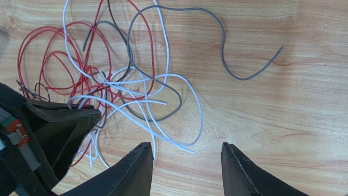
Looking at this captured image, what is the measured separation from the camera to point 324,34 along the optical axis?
0.774ft

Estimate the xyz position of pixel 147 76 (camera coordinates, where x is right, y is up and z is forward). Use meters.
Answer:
(-0.028, 0.024, 0.309)

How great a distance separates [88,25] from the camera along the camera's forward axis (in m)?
0.329

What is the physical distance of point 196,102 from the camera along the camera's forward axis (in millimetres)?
292

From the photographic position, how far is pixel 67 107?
25.5cm

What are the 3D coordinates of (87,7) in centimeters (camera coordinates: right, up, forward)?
(-9.7, 10.1, 32.6)

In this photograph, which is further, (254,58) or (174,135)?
(174,135)

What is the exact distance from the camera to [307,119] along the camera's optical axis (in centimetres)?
25.1

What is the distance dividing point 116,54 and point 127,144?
10.5cm

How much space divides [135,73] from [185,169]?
12.0cm

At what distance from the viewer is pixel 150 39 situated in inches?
11.88

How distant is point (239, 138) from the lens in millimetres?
280

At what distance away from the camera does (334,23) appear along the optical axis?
23.2 centimetres

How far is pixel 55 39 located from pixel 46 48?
0.061 feet

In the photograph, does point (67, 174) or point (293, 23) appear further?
point (67, 174)

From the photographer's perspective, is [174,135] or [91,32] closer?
[174,135]

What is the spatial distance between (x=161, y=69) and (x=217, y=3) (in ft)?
0.286
